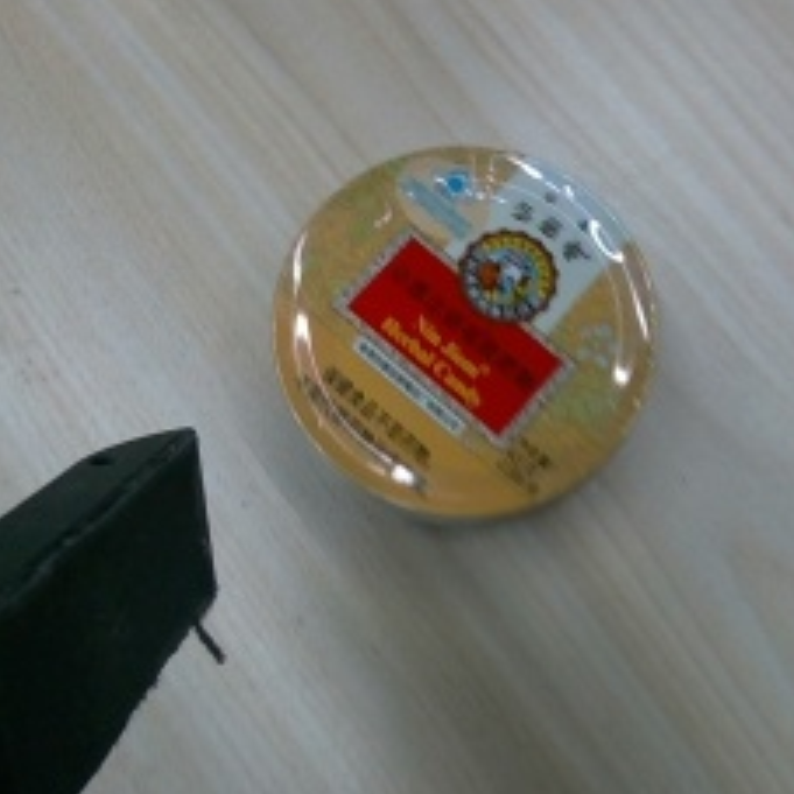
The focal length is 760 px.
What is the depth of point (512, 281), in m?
0.139
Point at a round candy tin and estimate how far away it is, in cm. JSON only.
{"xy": [466, 309], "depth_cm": 13.8}
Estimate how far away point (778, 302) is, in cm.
16.5
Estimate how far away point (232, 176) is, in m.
0.162
